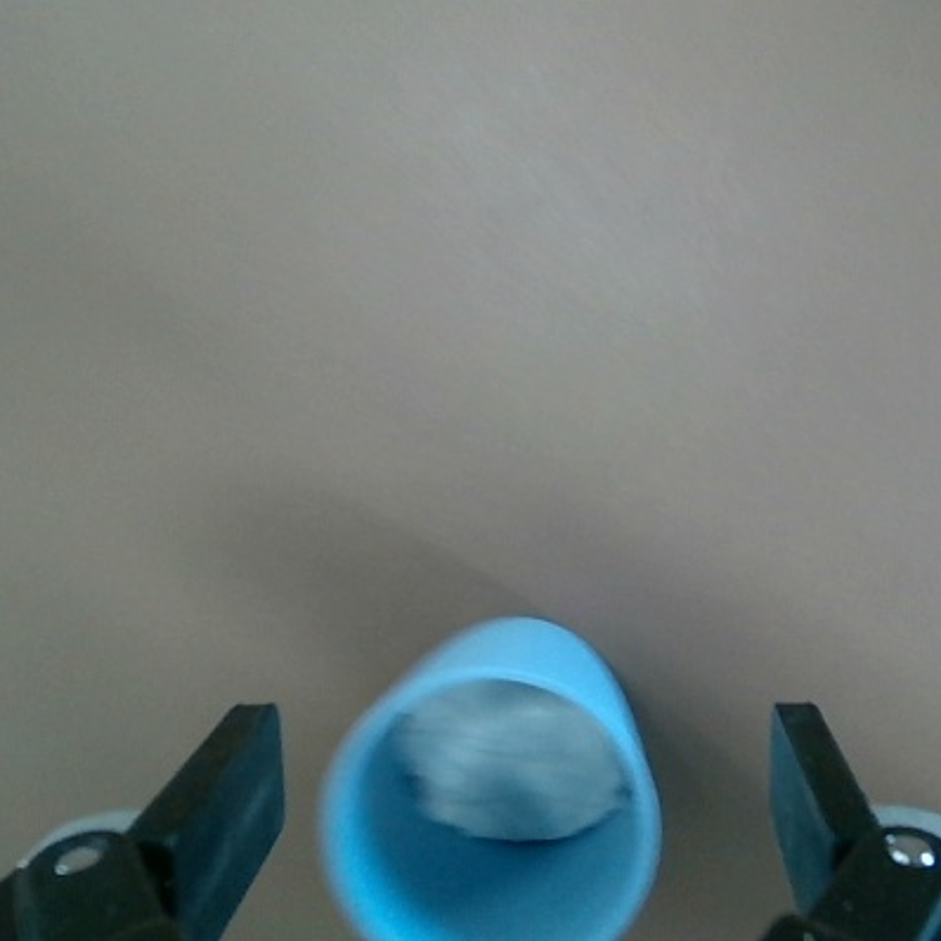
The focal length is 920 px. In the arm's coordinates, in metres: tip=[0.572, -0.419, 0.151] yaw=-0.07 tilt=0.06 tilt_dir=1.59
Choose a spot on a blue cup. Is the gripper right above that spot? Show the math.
Blue cup: pixel (412, 880)
Where the gripper would land: (558, 551)
Offset right in the image: about -0.041 m
Offset up in the image: about -0.080 m
Image right, in the arm's axes = (cos(yaw), sin(yaw)) = (cos(-0.07), sin(-0.07)) = (0.998, -0.070)
Image up, in the arm's axes = (-sin(yaw), cos(yaw)) = (0.070, 0.998)
Move = offset right * image right + offset up * image up = -0.041 * (0.998, -0.070) + (-0.080) * (0.070, 0.998) = (-0.047, -0.077) m
New position = tip + move = (0.572, -0.419) + (-0.047, -0.077) = (0.525, -0.496) m
Length of the move = sqrt((-0.047)^2 + (-0.077)^2) = 0.090 m
Lined up (within 0.02 m)? 0.090 >= 0.02, so no
